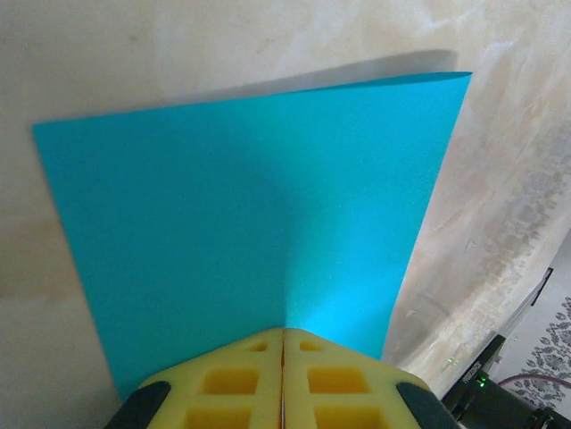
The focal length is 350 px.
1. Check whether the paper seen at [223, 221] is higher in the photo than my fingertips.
yes
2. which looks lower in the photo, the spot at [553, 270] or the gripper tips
the gripper tips
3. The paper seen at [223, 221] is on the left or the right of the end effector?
left
